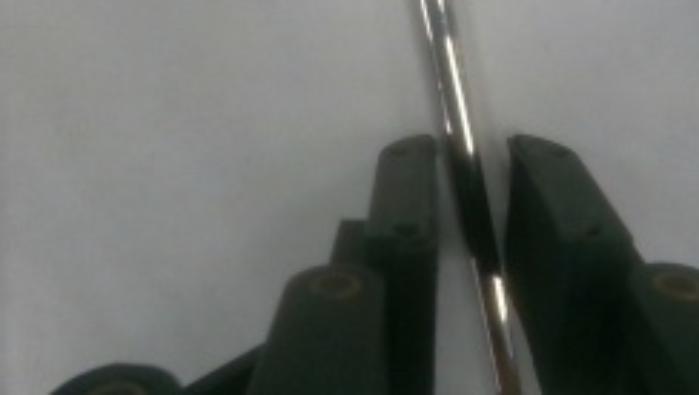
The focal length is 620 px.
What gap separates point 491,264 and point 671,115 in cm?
4.1

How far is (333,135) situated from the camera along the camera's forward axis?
0.360ft

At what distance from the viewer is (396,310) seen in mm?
71

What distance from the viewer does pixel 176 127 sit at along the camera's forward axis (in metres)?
0.113

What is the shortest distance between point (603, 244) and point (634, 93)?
4.9 centimetres

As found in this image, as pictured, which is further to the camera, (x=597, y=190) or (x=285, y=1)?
(x=285, y=1)

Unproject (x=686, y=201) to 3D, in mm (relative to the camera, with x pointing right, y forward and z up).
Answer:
(59, 104, -1)

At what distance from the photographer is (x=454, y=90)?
10.5 cm

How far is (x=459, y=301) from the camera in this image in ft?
0.371

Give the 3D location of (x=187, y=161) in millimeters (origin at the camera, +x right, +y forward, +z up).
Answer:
(-28, 114, 7)

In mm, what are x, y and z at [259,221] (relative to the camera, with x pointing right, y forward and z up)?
(-16, 114, -4)

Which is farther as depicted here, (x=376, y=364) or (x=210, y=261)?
(x=210, y=261)

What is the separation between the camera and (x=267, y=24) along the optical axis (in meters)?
0.108

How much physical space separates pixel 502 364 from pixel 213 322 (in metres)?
0.053

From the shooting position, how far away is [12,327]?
124 mm

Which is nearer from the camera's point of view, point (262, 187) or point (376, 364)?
point (376, 364)

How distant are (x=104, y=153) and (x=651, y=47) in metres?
0.098

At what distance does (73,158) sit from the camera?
0.116 m

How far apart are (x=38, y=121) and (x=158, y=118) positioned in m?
0.022

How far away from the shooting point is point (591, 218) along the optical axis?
0.228 ft
